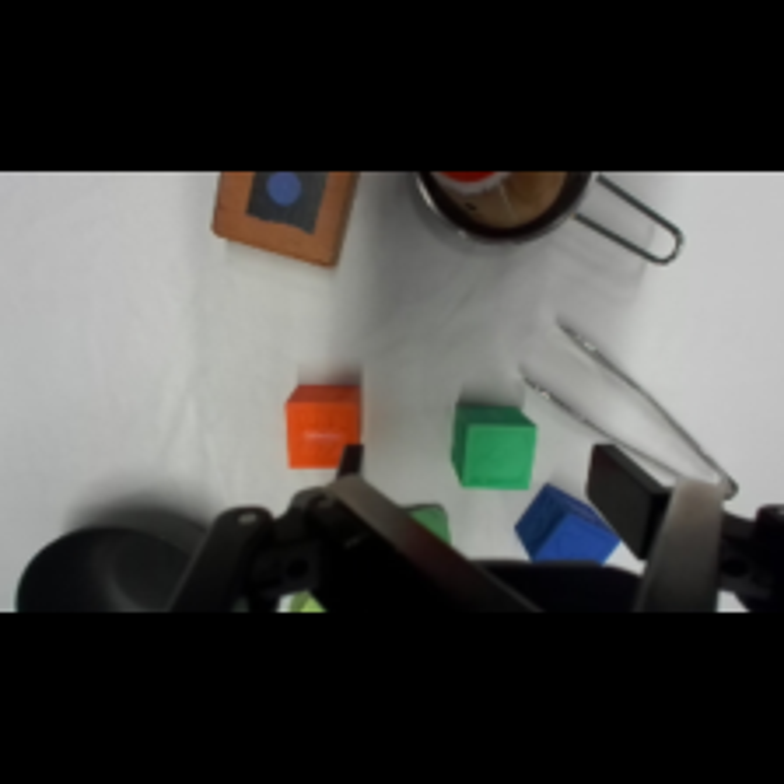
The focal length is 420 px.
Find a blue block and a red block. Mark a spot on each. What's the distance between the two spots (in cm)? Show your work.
Blue block: pixel (565, 526), depth ≈ 36.0 cm
Red block: pixel (323, 425), depth ≈ 33.1 cm
Gap across the image ≈ 21.9 cm
Depth gap = 36.0 − 33.1 = 2.9 cm
Total distance = √(gap across the image² + depth gap²) = √(21.9² + 2.9²) = 22.1 cm
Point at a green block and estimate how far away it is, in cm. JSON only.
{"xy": [491, 442], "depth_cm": 33.7}
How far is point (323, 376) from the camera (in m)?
0.37
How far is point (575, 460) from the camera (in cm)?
40.2
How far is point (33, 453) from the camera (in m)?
0.39
